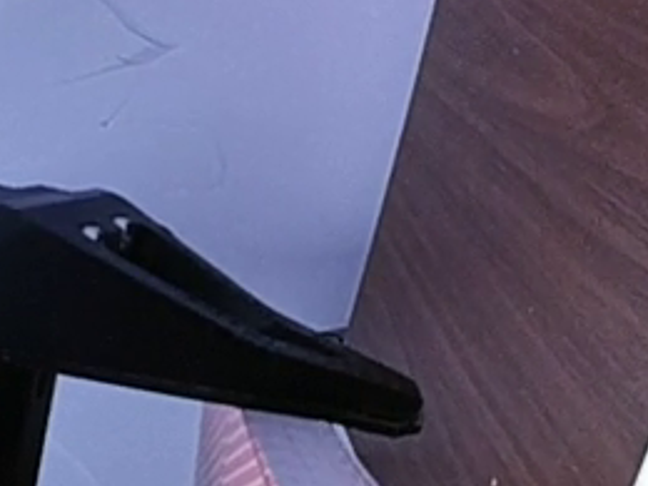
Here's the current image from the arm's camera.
How far is point (631,292) from where the picture was taken?
30.3 centimetres
Has point (395,390) got more than 30 centimetres of space between it and the camera? (Y/N)
N
Check whether point (153,195) lies at a greater depth than point (36,290). (Y/N)
Y
distance camera point (360,315)
55.3 centimetres
point (576,265) vs point (397,170), which is further away
point (397,170)
what is distance between point (395,390) and point (153,195)
43.4 centimetres
what is distance between point (576,265) and point (360,315)
23.3 centimetres
What is the Euclidean distance between point (631,292) and point (397,170)?
23.2 centimetres
